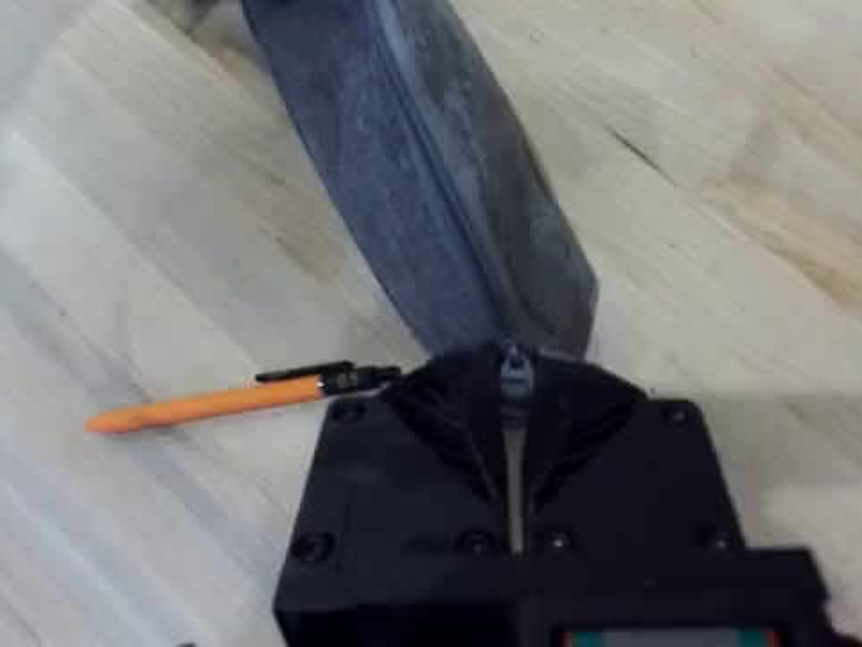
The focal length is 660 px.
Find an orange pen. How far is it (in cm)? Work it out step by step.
Location: (304, 385)
Endpoints: (89, 421), (397, 368)
Size in the image = √((397 - 89)² + (421 - 368)²) = 313 px
Physical size ≈ 14.4 cm
Depth = focal length × physical size / size in the image = 660 × 14.4 / 313 = 30.4 cm
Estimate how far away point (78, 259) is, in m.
0.315
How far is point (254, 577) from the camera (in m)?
0.284
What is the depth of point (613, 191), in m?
0.285
